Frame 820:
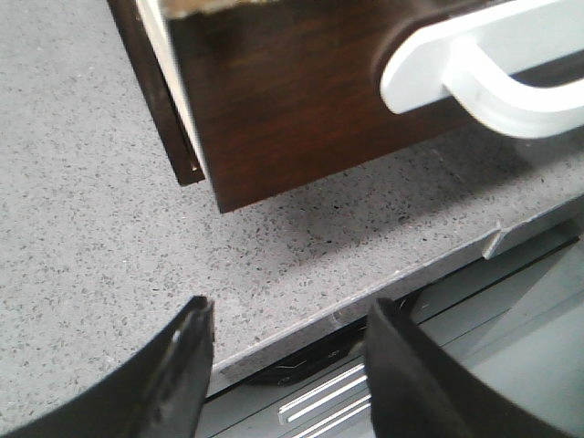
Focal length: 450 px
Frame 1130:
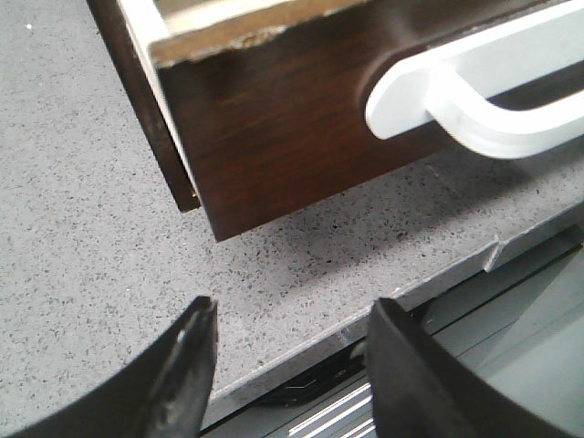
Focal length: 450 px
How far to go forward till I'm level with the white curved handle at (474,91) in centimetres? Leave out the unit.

3.7

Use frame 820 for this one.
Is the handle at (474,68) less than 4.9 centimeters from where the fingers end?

No.

